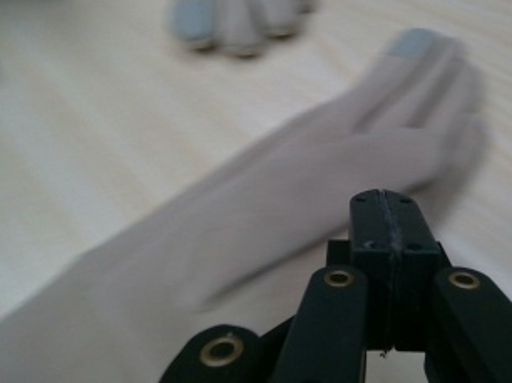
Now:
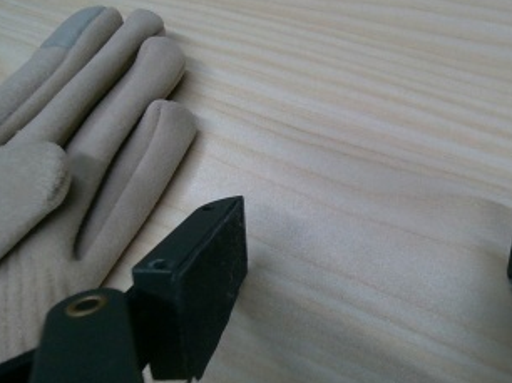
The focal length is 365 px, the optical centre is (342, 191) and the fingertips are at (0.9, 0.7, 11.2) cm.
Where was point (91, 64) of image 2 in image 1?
[430, 76]
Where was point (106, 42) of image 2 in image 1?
[435, 60]
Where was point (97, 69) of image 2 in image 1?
[436, 81]
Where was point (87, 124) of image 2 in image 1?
[430, 120]
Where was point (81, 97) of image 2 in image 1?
[423, 99]
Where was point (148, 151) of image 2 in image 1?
[468, 148]
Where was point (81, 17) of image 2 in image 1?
[416, 36]
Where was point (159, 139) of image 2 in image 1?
[474, 143]
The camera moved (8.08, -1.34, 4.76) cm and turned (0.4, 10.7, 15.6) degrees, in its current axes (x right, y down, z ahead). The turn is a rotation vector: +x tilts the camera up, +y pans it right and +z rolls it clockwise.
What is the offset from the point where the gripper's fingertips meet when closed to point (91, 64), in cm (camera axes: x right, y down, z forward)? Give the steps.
Same point in image 1: (430, 76)
Lens distortion: small
With the camera's turn undone = (430, 76) rotated by (-0.4, -10.7, -15.6) degrees = (328, 71)
Shift in x = 328 - 91 = 237 px
Pixels from centre = 328 - 342 = -14 px
Depth = (focal length · move right - pixels from centre · move ahead) / shift = (365 · 8.08 - (-14) · 4.76) / 237 = (2949.2 - (-66.64)) / 237 = 3015.84 / 237 = 12.7 cm
Right of the camera = (x - centre x) · depth / focal length = (91 - 342) · 12.7 / 365 = -8.7 cm
Down from the camera = (y - centre y) · depth / focal length = (64 - 191) · 12.7 / 365 = -4.4 cm
From the fingertips = (right, down, depth) - fingertips = (-8.7, -4.4, 12.7) - (0.9, 0.7, 11.2) = (-9.6, -5.1, 1.5) cm
Would the fingertips close on that exact spot? no
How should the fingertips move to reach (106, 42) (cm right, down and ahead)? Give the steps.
Same point in image 1: (435, 60)
Lens distortion: small
With the camera's turn undone = (435, 60) rotated by (-0.4, -10.7, -15.6) degrees = (329, 55)
Shift in x = 329 - 106 = 223 px
Pixels from centre = 329 - 342 = -13 px
Depth = (focal length · move right - pixels from centre · move ahead) / shift = (365 · 8.08 - (-13) · 4.76) / 223 = (2949.2 - (-61.88)) / 223 = 3011.08 / 223 = 13.5 cm
Right of the camera = (x - centre x) · depth / focal length = (106 - 342) · 13.5 / 365 = -8.7 cm
Down from the camera = (y - centre y) · depth / focal length = (42 - 191) · 13.5 / 365 = -5.5 cm
From the fingertips = (right, down, depth) - fingertips = (-8.7, -5.5, 13.5) - (0.9, 0.7, 11.2) = (-9.6, -6.2, 2.3) cm
Would the fingertips close on that exact spot? no
